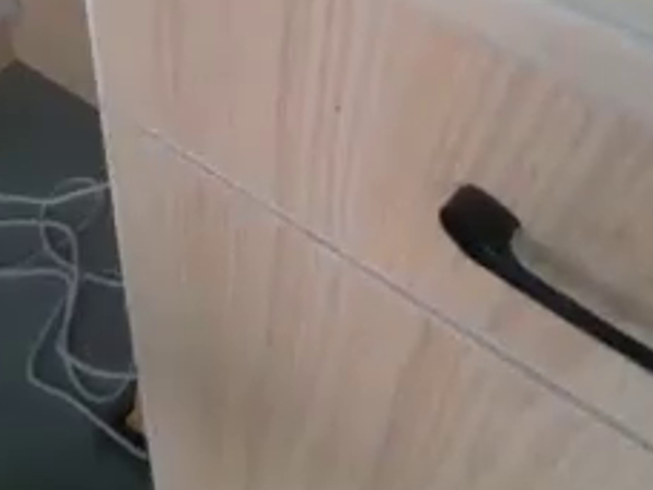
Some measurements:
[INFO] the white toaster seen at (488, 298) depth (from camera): white toaster not found
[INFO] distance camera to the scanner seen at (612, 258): no scanner visible
